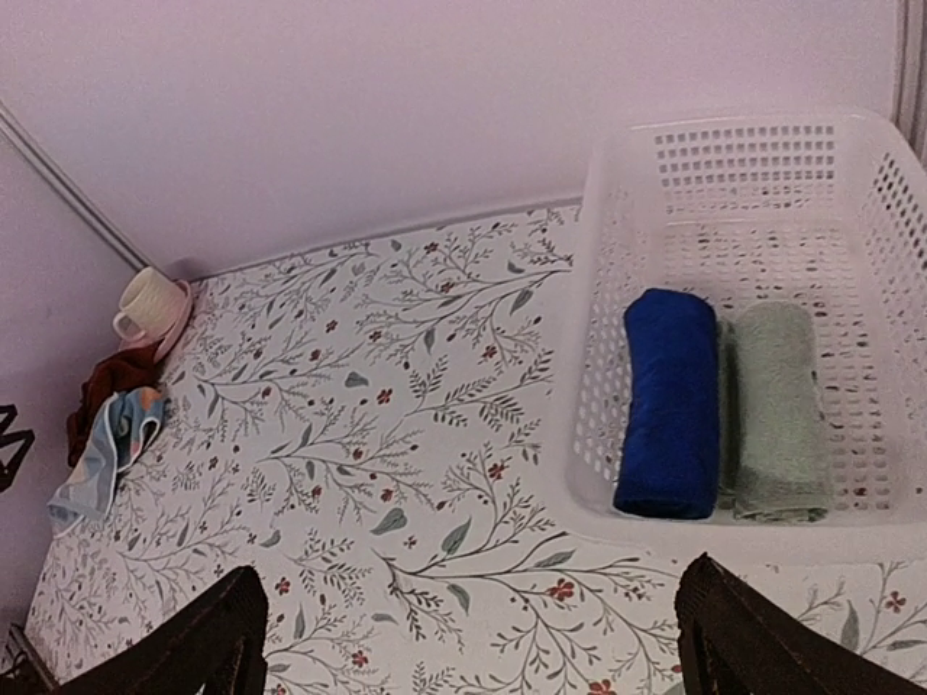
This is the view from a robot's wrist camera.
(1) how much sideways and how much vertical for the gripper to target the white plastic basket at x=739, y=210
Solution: 9.9 inches right / 1.2 inches up
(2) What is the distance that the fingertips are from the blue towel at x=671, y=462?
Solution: 7.1 inches
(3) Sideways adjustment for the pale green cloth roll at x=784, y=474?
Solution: 6.8 inches right
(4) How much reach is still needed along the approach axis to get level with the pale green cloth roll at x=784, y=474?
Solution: 4.3 inches
